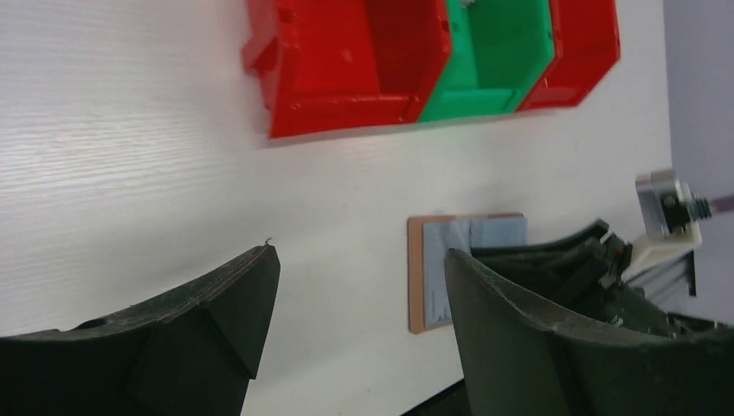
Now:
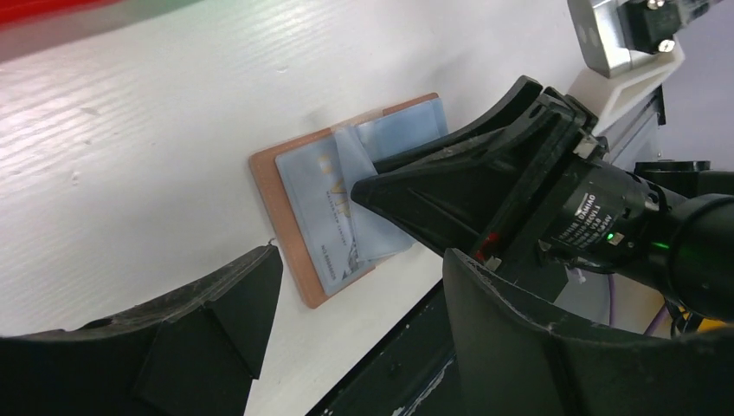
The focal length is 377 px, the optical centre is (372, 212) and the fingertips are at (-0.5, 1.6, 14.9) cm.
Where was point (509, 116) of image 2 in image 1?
[567, 245]
